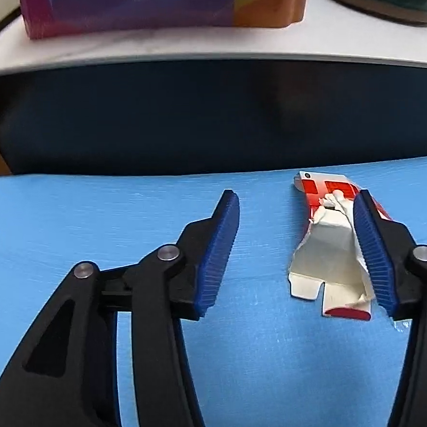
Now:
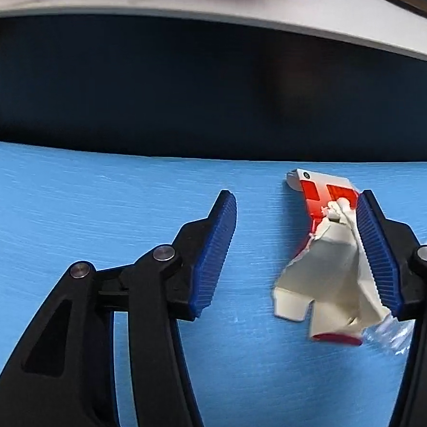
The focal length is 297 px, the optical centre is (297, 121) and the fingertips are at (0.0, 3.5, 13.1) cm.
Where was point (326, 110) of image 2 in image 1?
[322, 120]
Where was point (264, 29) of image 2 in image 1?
[257, 60]
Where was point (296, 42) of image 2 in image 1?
[285, 66]
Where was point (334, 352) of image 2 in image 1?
[346, 326]
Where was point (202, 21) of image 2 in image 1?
[206, 59]
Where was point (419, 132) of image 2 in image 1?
[413, 130]
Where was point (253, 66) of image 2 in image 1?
[253, 90]
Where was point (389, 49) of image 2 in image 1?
[372, 61]
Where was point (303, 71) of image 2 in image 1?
[298, 89]
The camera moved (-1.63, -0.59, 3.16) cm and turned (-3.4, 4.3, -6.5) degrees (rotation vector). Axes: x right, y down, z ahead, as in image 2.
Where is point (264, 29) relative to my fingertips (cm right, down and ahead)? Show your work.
Same point in image 1: (257, 60)
Lens distortion: small
Without the rotation = (257, 60) rotated by (3.4, -4.3, 6.5) degrees = (242, 35)
Shift in x = 242 − 264 = -22 px
Pixels from centre = 242 − 297 = -55 px
Depth = (focal length × move right − pixels from centre × move ahead) ÷ shift = (297 × (-1.63) − (-55) × 3.16) ÷ (-22) = (-484.11 − (-173.8)) ÷ (-22) = -310.31 ÷ (-22) = 14.1 cm
Right of the camera ≈ -1.6 cm
Down from the camera ≈ -4.6 cm
Offset = (right, down, depth) − fingertips = (-1.6, -4.6, 14.1) − (0.0, 3.5, 13.1) = (-1.6, -8.1, 1.0) cm
Would the fingertips close on that exact spot? no
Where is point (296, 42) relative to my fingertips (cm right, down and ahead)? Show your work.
Same point in image 1: (285, 66)
Lens distortion: small
Without the rotation = (285, 66) rotated by (3.4, -4.3, 6.5) degrees = (270, 45)
Shift in x = 270 − 296 = -26 px
Pixels from centre = 270 − 297 = -27 px
Depth = (focal length × move right − pixels from centre × move ahead) ÷ shift = (297 × (-1.63) − (-27) × 3.16) ÷ (-26) = (-484.11 − (-85.32)) ÷ (-26) = -398.79 ÷ (-26) = 15.3 cm
Right of the camera = (x − centre x) × depth ÷ focal length = (296 − 297) × 15.3 ÷ 297 = -0.1 cm
Down from the camera = (y − centre y) × depth ÷ focal length = (42 − 121) × 15.3 ÷ 297 = -4.1 cm
Offset = (right, down, depth) − fingertips = (-0.1, -4.1, 15.3) − (0.0, 3.5, 13.1) = (-0.1, -7.6, 2.2) cm
Would the fingertips close on that exact spot? no
